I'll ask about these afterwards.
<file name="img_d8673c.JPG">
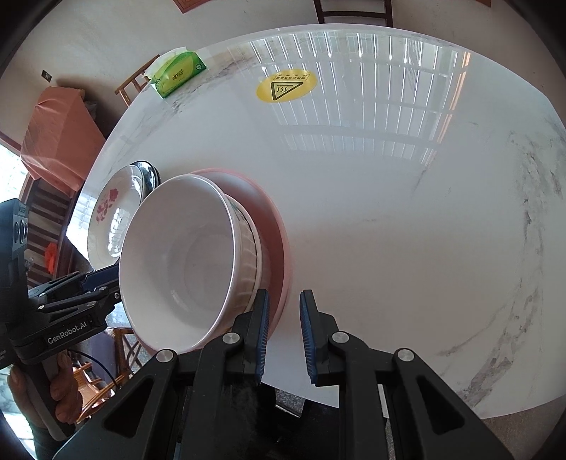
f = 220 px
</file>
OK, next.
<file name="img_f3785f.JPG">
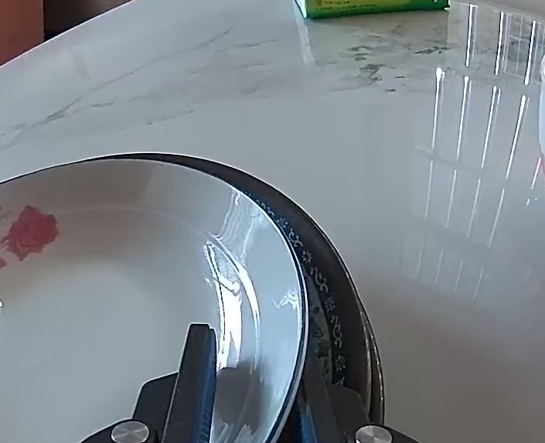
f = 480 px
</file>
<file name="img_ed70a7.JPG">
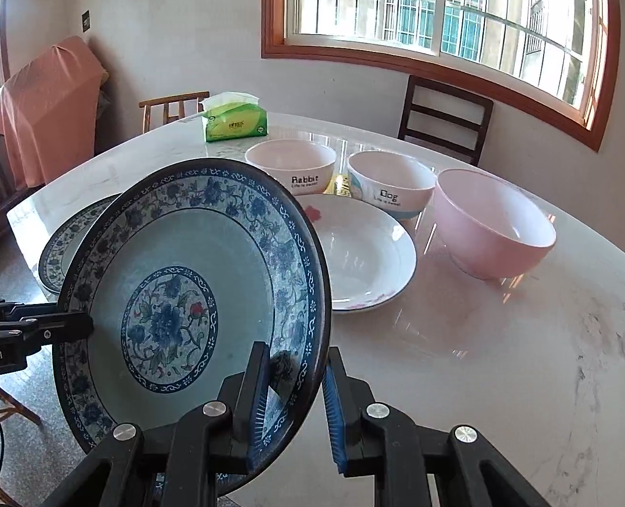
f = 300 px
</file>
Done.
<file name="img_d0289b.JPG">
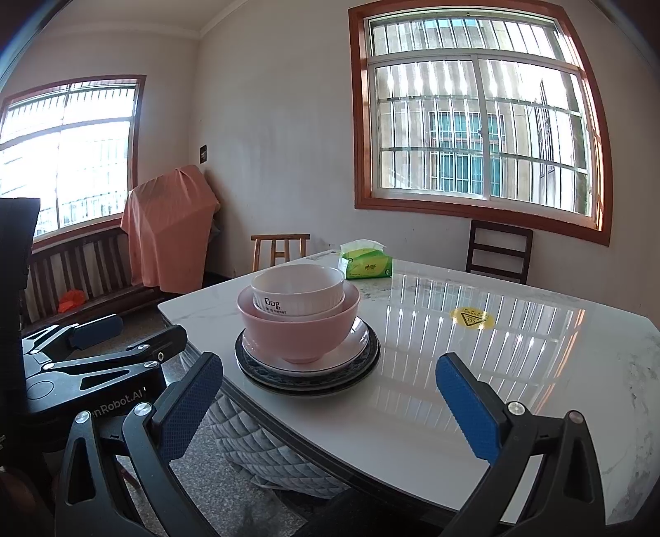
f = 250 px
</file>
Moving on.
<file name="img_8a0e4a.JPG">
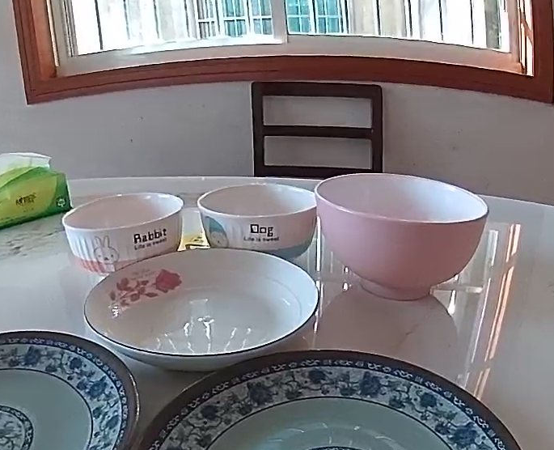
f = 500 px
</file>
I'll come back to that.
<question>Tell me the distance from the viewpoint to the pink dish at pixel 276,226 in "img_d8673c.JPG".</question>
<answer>~126 millimetres</answer>
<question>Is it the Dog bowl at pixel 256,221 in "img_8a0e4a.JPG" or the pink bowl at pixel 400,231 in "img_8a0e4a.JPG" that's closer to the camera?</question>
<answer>The pink bowl</answer>
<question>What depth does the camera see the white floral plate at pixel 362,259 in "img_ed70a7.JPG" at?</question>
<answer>~307 millimetres</answer>
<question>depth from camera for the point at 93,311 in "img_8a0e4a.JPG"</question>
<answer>~340 millimetres</answer>
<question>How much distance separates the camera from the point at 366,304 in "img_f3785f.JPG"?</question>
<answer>~169 millimetres</answer>
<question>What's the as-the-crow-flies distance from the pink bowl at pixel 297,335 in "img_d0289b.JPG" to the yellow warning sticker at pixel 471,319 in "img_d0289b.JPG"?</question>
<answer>~366 millimetres</answer>
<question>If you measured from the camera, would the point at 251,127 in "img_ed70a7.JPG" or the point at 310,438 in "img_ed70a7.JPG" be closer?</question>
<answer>The point at 310,438 in "img_ed70a7.JPG"</answer>
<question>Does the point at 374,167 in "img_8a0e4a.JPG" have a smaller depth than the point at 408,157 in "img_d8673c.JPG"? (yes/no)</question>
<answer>No</answer>
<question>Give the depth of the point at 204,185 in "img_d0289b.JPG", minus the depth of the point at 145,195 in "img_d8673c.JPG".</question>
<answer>1953 millimetres</answer>
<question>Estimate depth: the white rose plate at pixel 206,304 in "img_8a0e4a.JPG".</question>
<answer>~401 millimetres</answer>
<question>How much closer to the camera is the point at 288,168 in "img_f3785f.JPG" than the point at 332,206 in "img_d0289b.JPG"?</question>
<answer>1369 millimetres</answer>
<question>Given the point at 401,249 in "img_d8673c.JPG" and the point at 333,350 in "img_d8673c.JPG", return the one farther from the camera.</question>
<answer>The point at 401,249 in "img_d8673c.JPG"</answer>
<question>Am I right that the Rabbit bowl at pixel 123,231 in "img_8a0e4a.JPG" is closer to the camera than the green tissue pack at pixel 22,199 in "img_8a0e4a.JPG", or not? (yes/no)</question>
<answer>Yes</answer>
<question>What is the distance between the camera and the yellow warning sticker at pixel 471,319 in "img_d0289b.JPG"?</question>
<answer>~443 millimetres</answer>
